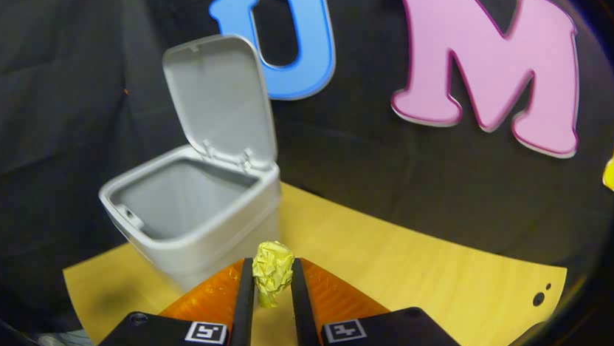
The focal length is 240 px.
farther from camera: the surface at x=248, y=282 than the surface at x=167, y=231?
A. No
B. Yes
A
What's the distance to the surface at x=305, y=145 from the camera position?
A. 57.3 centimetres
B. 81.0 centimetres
A
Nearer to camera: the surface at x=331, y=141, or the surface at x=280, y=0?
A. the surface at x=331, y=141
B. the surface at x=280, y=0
B
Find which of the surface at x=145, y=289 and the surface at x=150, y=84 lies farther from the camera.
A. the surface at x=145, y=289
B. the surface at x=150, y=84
B
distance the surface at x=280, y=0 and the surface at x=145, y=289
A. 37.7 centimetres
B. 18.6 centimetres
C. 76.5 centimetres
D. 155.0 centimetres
C
